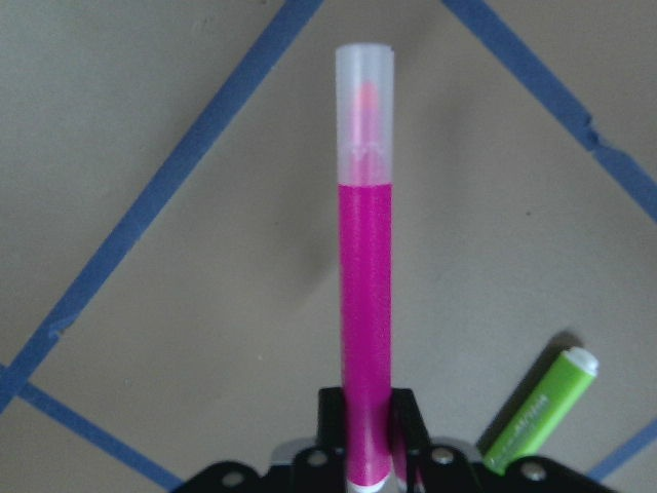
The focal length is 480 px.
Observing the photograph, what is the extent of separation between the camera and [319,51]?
0.562 feet

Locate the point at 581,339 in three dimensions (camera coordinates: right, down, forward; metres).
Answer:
(0.108, 0.040, 0.204)

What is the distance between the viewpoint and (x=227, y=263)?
0.20 meters

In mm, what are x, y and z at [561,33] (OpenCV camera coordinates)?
(82, -76, 168)

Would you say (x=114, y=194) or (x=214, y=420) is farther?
(x=214, y=420)

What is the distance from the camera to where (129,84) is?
0.17 m

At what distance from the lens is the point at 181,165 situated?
0.18 meters

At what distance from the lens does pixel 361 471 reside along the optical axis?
0.11 m

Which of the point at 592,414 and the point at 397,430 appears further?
the point at 592,414

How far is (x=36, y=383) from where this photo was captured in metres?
0.21

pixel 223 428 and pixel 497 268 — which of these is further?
pixel 223 428

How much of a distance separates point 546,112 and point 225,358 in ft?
0.54

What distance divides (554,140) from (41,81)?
0.631 feet

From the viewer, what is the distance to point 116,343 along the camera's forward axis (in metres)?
0.21

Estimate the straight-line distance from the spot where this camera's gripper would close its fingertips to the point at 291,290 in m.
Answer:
0.06

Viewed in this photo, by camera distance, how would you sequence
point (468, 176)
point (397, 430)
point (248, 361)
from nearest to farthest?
point (397, 430)
point (468, 176)
point (248, 361)

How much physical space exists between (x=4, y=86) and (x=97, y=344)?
109 mm

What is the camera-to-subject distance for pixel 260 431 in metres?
0.22

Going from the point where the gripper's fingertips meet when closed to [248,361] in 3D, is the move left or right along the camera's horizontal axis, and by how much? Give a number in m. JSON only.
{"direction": "left", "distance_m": 0.048}

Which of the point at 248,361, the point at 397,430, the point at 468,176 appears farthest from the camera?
the point at 248,361

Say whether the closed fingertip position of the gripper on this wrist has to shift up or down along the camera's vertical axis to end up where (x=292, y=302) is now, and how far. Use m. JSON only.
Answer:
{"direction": "up", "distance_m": 0.034}

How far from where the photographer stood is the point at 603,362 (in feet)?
0.68

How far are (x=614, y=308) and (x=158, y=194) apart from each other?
0.633 ft

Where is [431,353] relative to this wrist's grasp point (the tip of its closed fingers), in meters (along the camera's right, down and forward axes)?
(0.032, -0.011, 0.047)

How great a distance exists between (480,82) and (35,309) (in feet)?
0.66

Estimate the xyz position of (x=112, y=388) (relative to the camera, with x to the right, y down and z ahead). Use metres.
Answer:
(-0.098, 0.064, 0.214)

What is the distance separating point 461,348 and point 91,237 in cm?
16.1
